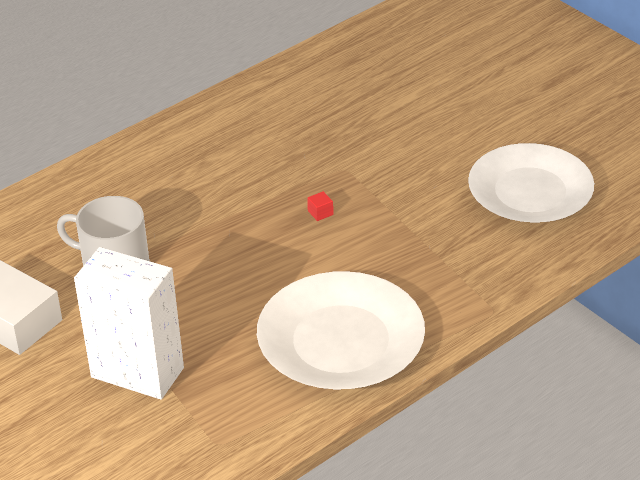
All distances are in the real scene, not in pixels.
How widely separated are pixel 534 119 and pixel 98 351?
79.5 cm

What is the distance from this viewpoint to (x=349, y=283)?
2.163 m

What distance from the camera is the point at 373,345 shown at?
6.863 feet

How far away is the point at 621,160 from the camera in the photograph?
2.369 metres

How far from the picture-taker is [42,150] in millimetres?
3414

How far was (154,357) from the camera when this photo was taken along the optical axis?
1987 millimetres

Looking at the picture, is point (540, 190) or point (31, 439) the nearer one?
point (31, 439)

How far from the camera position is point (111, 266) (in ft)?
6.453

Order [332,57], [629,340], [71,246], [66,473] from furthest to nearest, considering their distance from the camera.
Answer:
[629,340], [332,57], [71,246], [66,473]

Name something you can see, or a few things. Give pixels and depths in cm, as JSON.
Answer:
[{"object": "mug", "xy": [108, 225], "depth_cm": 223.5}, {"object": "box", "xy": [130, 322], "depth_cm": 196.3}]

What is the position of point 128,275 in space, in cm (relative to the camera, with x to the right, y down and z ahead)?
(-22.9, 4.2, 195.4)

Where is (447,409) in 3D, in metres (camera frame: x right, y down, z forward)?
(0.221, 0.293, 2.833)

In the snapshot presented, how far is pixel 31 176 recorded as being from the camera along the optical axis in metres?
2.378

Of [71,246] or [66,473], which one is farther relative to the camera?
[71,246]

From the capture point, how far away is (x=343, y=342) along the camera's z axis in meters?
2.097

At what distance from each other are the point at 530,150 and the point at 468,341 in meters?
0.391

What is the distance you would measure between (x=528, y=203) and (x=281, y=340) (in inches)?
17.13

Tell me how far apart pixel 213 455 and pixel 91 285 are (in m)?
0.251
